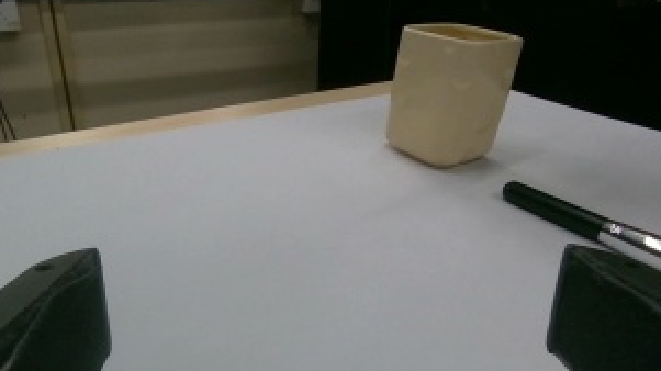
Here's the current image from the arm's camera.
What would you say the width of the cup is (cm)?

Close to 9.6 cm.

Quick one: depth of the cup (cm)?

37.0 cm.

